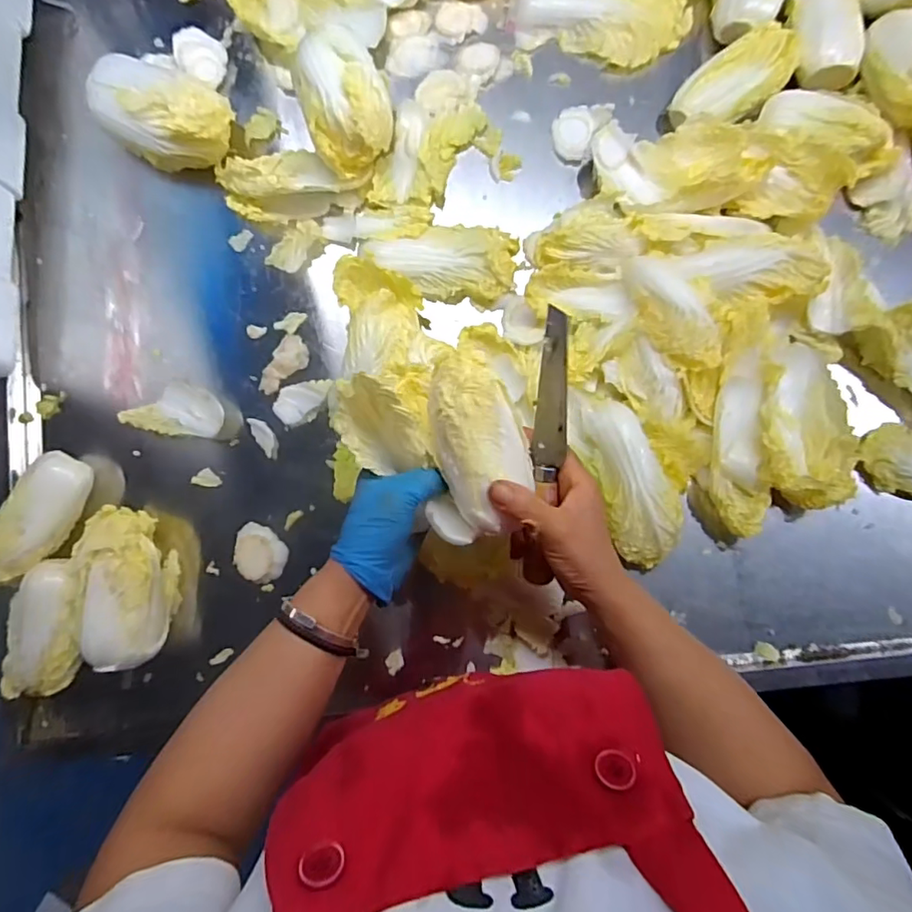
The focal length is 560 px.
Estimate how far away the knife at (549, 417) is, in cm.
40.7
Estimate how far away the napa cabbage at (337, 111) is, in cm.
51.6
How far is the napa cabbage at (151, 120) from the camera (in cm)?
53.3
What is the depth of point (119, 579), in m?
0.463
